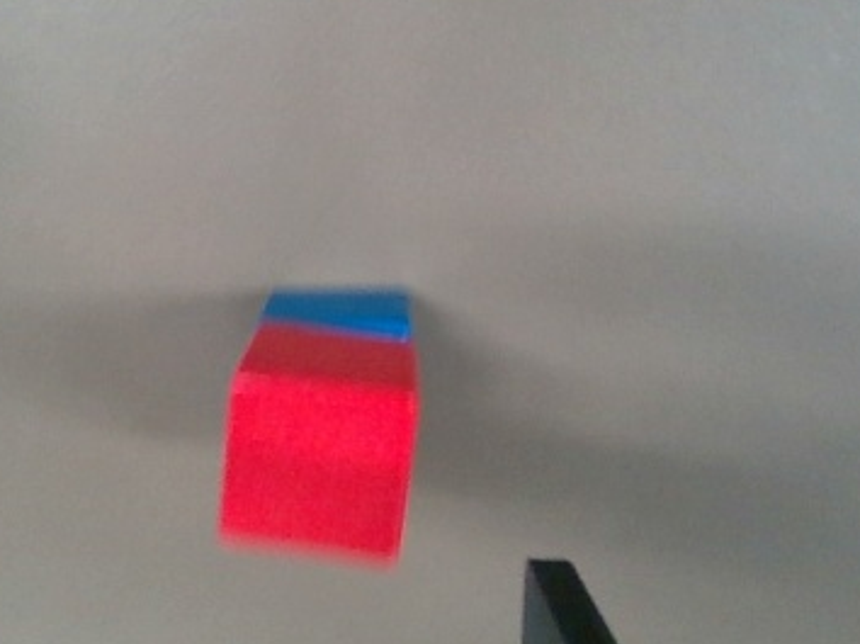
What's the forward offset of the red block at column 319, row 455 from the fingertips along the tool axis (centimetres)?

9.0 cm

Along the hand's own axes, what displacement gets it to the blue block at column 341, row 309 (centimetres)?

right: 2.0 cm; up: 1.7 cm; forward: 16.1 cm

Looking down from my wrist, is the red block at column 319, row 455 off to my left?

no

